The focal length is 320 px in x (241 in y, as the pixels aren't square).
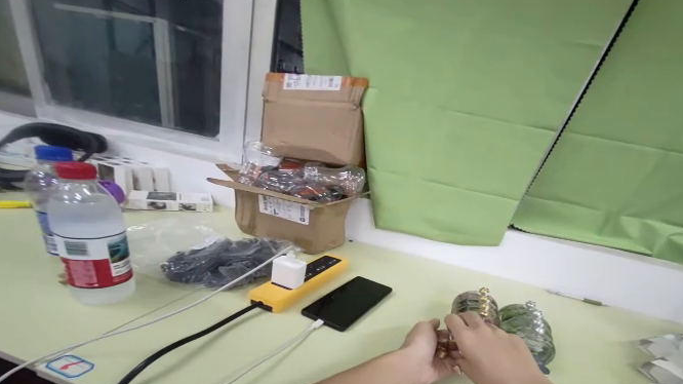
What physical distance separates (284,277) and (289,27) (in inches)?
36.50

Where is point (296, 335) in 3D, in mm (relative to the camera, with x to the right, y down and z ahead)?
(-60, 252, 396)

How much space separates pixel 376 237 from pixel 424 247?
11.8 cm

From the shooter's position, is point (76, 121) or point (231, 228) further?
point (76, 121)

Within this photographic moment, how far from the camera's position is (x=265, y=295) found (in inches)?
17.82

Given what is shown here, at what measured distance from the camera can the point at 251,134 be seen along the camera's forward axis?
927 mm

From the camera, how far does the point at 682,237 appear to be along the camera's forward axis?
2.027ft

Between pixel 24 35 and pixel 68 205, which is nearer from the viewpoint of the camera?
pixel 68 205

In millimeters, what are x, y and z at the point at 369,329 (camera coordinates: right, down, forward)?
(38, 256, 411)

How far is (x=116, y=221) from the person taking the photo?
0.418 meters

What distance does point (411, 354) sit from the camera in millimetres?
300

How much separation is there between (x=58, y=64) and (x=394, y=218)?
1.141 m

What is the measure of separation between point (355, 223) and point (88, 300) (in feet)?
1.628

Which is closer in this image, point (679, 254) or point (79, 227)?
point (79, 227)

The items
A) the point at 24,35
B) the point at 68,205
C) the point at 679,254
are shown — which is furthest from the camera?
the point at 24,35

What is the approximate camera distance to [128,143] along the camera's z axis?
1016 mm

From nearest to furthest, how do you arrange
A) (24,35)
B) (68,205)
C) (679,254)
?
(68,205)
(679,254)
(24,35)

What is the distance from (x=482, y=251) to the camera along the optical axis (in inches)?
26.25

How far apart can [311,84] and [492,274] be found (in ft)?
2.118

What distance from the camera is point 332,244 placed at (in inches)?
26.84

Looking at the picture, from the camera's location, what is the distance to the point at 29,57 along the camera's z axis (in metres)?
1.120

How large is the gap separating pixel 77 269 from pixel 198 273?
133 millimetres

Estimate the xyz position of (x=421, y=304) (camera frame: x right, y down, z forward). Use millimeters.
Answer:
(134, 248, 488)
